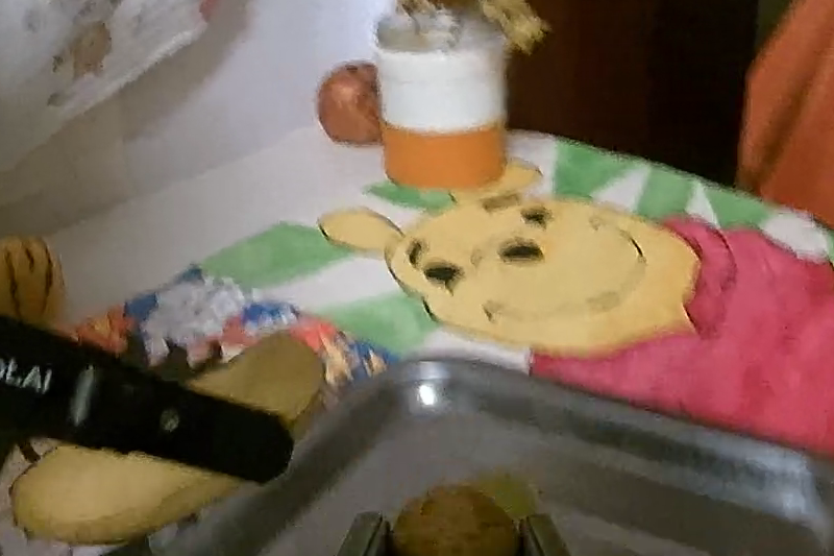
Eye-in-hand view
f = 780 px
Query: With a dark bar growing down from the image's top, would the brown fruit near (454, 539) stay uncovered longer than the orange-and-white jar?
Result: Yes.
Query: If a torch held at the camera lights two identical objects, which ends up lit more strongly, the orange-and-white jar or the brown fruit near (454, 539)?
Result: The brown fruit.
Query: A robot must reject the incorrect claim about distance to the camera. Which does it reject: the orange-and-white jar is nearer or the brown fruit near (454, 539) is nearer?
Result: The orange-and-white jar is nearer.
